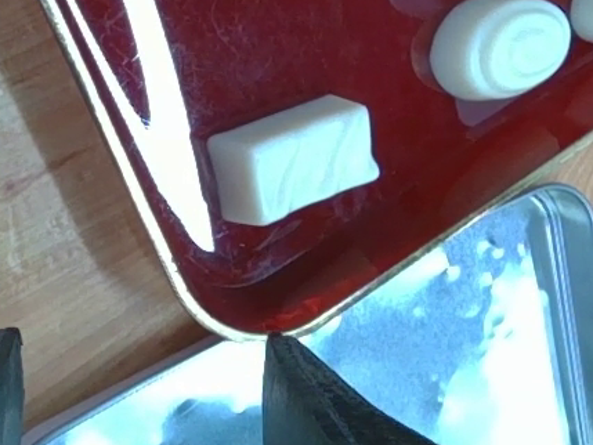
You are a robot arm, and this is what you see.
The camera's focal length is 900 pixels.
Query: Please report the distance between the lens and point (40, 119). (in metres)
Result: Approximately 0.185 metres
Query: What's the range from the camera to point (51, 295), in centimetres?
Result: Approximately 19.4 centimetres
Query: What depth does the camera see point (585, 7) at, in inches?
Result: Approximately 10.2 inches
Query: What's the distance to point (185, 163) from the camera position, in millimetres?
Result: Approximately 204 millimetres
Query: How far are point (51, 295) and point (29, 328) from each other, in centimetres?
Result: Approximately 0.9 centimetres
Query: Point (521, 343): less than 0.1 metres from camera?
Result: No
